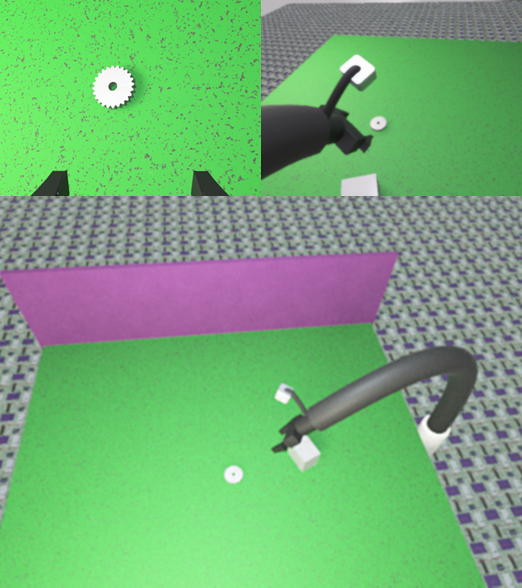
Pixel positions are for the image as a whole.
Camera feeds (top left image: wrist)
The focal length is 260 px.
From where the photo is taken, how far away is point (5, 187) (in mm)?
351

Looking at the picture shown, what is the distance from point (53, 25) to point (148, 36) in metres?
0.15

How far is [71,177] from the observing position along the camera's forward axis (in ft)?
1.07

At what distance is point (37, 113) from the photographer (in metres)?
0.36

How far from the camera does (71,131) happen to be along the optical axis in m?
0.34

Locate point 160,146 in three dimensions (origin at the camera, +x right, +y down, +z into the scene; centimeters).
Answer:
(3.5, 5.7, 30.5)

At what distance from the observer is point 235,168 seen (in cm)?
27.7

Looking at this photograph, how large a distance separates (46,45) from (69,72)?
0.200 ft

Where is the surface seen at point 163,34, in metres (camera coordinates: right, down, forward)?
(0.042, -0.082, 0.337)

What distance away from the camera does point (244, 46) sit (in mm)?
304

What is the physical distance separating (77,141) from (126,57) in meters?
0.13

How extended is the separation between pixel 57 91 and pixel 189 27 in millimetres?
196

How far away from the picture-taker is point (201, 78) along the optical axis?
0.31 meters

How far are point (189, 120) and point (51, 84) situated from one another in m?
0.20

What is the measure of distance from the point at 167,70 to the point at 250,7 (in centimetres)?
12.4

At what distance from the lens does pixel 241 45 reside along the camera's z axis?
0.30 meters

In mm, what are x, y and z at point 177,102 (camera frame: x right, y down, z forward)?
(56, 6, 311)

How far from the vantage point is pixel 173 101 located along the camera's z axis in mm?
313
